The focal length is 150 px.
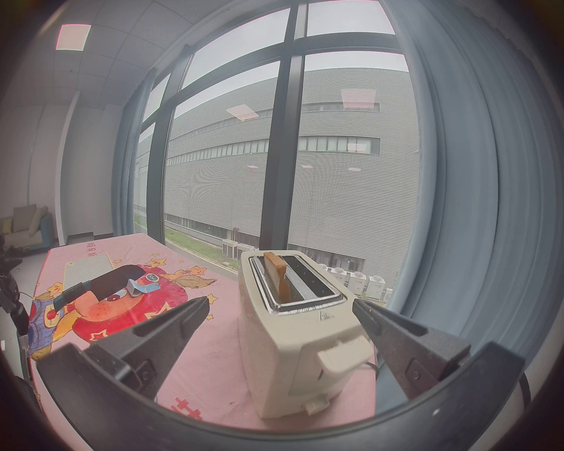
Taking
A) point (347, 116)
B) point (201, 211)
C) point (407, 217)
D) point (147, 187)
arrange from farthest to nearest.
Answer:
point (147, 187) > point (201, 211) > point (347, 116) > point (407, 217)

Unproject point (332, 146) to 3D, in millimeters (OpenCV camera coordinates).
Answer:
(237, -361, 634)

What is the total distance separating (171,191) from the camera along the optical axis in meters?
1.322

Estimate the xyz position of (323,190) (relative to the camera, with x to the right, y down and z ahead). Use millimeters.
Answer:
(196, -158, 675)

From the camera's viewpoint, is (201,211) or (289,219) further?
(201,211)

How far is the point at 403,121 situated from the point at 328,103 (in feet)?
1.207

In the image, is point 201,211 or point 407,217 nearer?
point 407,217

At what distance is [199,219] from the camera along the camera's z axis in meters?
1.144

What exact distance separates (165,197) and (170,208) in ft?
0.595

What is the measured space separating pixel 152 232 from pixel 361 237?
1898mm

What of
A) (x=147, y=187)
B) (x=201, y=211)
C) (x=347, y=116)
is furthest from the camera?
(x=147, y=187)

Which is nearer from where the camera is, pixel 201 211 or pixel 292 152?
pixel 292 152

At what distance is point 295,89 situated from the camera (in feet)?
2.010

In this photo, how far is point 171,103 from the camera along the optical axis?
1174 mm

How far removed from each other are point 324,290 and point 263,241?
548 mm

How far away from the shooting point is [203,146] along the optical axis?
3.436 feet

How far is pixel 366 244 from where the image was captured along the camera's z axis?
0.614 meters

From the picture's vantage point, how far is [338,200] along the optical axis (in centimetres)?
65.2

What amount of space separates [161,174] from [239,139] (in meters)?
1.116

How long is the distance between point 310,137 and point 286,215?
1.318 ft

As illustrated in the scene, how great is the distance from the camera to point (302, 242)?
0.743 metres

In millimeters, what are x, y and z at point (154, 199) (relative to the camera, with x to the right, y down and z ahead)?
(-1352, -277, 1324)

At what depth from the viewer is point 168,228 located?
1.419m
